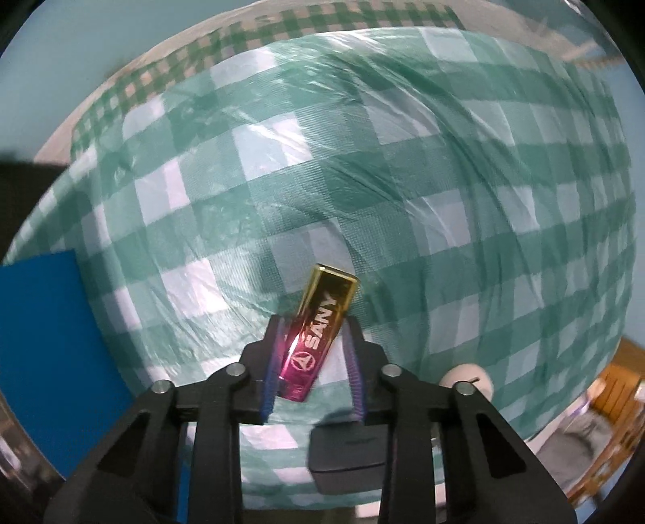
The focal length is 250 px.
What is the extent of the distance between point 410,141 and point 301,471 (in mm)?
249

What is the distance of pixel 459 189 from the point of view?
0.111m

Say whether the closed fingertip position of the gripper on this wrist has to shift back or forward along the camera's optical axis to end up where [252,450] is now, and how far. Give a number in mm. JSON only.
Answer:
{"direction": "forward", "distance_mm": 22}

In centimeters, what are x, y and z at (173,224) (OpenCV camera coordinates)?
(-7.7, -2.0, 12.1)

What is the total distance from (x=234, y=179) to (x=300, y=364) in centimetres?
9.9

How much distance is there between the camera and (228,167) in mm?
114

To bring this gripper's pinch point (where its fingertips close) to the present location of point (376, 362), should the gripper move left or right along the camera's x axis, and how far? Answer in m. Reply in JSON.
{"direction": "right", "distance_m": 0.022}

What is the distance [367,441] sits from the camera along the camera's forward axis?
0.116 m

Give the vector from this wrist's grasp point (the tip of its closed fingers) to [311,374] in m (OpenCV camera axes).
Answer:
(-0.002, 0.022, -0.010)

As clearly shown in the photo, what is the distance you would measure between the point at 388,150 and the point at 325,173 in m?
0.033

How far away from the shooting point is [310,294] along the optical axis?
0.114 m

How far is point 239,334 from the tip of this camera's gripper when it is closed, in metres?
0.042

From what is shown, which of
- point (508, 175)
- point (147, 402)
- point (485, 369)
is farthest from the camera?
point (485, 369)

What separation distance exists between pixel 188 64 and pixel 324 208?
125 millimetres

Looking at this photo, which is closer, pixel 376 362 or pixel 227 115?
pixel 376 362

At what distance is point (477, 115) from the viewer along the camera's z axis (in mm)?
101

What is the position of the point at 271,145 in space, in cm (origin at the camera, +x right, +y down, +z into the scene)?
(-2.0, -5.6, 11.2)

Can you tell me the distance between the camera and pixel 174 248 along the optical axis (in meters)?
0.124

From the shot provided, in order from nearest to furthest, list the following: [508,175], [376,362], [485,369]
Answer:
[376,362]
[508,175]
[485,369]

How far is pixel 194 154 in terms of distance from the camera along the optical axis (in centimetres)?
11.3

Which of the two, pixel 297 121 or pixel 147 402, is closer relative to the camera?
pixel 147 402

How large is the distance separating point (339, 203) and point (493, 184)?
9.1 cm

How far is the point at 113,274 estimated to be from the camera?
129 mm

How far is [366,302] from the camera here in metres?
0.124

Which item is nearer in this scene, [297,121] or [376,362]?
[376,362]

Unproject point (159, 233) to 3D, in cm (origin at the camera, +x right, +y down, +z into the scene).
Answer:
(-8.7, -1.5, 12.3)

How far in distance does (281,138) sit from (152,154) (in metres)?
0.079
